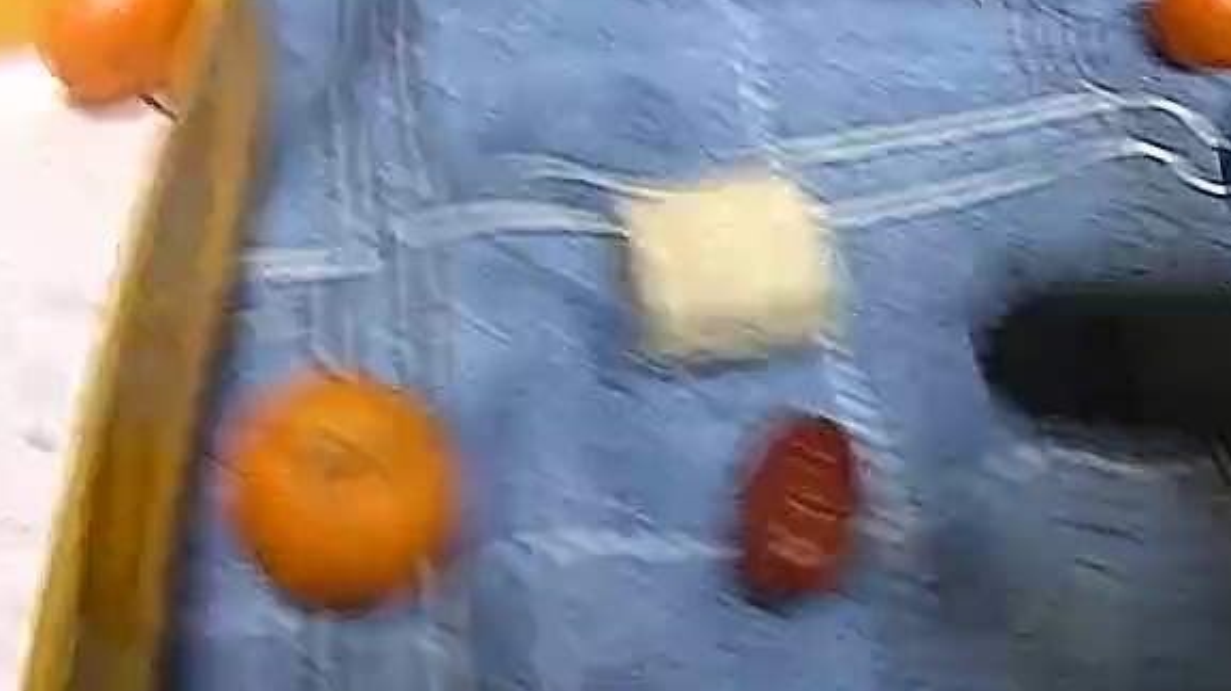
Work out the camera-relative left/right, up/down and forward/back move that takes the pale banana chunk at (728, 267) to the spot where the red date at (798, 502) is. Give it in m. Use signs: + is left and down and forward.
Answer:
-0.008, +0.036, -0.024
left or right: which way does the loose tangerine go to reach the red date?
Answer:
right
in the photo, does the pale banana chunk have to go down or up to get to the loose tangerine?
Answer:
down
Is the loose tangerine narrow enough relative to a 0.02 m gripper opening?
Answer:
Nope
